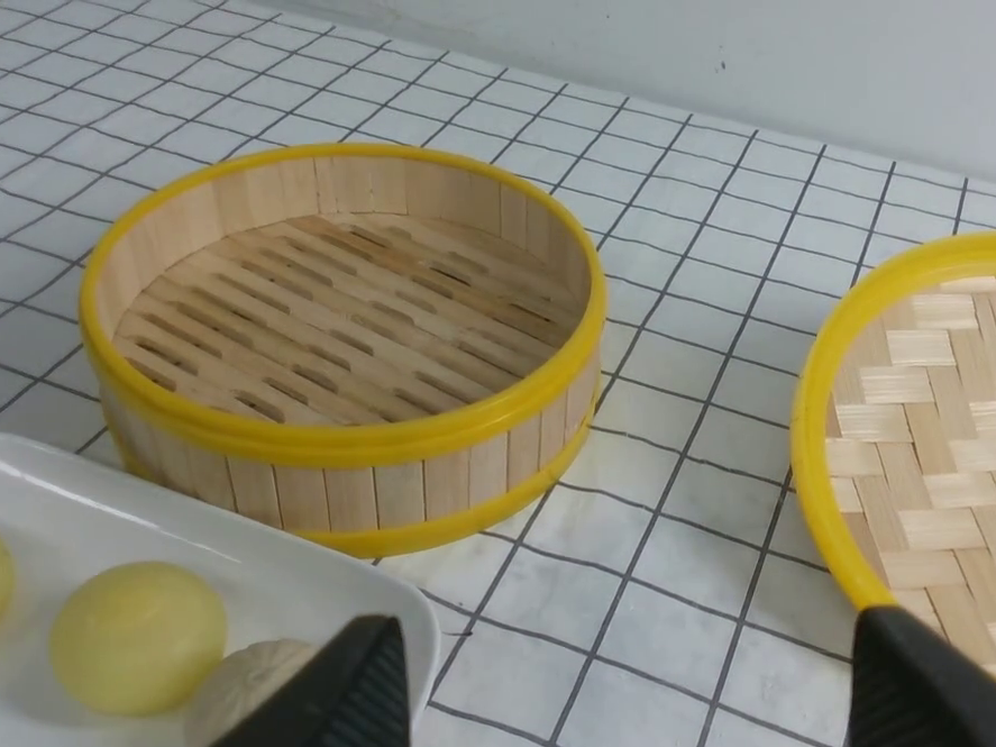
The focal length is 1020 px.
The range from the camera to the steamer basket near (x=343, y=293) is 50.0 cm.
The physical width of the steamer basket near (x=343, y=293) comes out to 20.9 cm.
